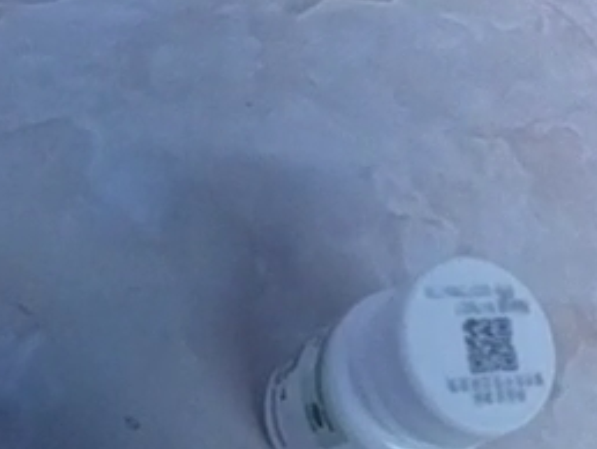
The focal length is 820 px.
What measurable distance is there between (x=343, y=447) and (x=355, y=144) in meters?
0.076

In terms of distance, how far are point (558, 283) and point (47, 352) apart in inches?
4.30

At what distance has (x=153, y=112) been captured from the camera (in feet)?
0.554

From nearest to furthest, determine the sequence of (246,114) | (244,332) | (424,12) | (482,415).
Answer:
(482,415)
(244,332)
(246,114)
(424,12)

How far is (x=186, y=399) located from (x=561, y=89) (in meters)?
0.124

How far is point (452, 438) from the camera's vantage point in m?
0.107

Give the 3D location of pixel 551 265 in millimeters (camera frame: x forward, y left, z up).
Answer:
(177, -57, -8)

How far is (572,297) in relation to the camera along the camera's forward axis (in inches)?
6.90

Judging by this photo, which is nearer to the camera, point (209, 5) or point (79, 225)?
point (79, 225)

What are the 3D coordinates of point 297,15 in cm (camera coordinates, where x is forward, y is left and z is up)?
(19.0, 0.0, 4.9)

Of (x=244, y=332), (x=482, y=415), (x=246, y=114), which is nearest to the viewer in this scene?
(x=482, y=415)

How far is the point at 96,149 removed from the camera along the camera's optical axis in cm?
16.2

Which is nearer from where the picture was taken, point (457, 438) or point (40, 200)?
point (457, 438)

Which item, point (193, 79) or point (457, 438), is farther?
point (193, 79)

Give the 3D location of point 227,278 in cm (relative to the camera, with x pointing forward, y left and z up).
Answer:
(15.7, 1.4, -1.0)

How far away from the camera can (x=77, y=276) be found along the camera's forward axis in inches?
5.89

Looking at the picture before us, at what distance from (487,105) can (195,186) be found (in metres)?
0.075

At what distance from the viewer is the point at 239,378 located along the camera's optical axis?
0.149m

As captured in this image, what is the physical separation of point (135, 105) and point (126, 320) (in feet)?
0.156

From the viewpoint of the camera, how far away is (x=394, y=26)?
19.6 centimetres

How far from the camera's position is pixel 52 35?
17.1 centimetres

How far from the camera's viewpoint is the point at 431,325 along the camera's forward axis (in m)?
0.107

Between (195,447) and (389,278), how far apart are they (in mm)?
53
